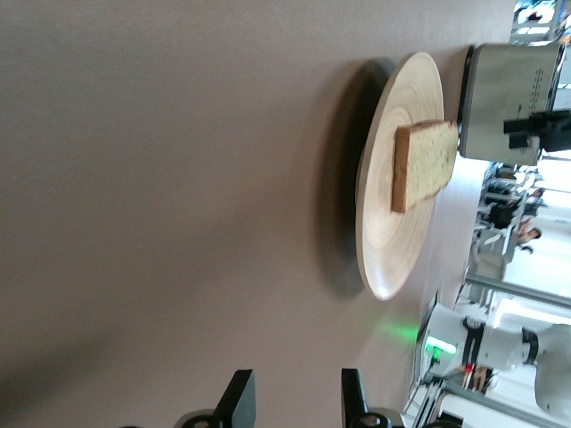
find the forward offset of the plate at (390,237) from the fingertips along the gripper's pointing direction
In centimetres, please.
Approx. 39 cm.
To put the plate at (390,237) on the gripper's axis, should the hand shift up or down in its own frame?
For pointing at the plate at (390,237), the required vertical shift in the tool frame is up.
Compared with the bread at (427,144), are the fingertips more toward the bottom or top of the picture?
The fingertips are nearer the bottom of the picture than the bread at (427,144).
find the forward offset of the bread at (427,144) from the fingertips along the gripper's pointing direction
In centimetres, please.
Approx. 36 cm.
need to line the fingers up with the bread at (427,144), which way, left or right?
For the bread at (427,144), it's right.
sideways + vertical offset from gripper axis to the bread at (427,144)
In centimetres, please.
The gripper should go 15 cm right and 16 cm up.
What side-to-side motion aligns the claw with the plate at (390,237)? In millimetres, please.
From here, 104 mm right.
